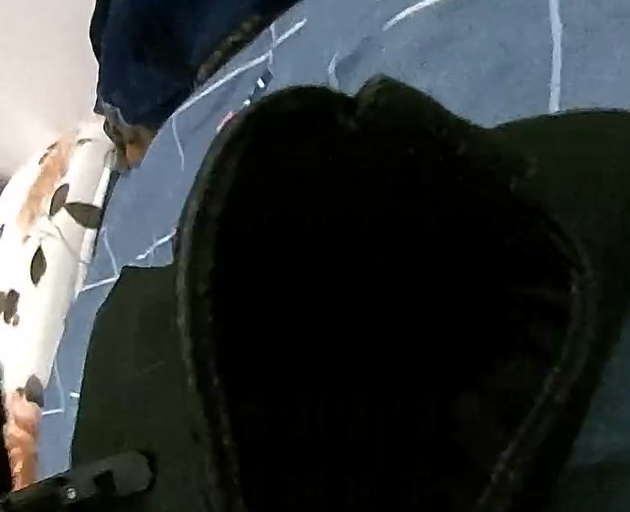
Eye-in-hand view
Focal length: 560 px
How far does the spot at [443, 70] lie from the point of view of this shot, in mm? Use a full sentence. The camera is separated from the spot at [443, 70] by 194 mm.
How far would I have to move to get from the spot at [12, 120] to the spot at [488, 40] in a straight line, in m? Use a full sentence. Taking depth into account, the spot at [12, 120] and the spot at [488, 40] are 0.960 m apart.
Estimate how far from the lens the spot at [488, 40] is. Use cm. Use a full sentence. Relative to the camera, the spot at [488, 40] sits at a depth of 17.9 cm.
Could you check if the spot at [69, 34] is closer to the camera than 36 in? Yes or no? Yes.
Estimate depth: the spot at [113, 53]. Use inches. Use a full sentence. The estimated depth of the spot at [113, 53] from the camera is 19.8 in.
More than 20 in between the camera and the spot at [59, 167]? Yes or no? Yes.
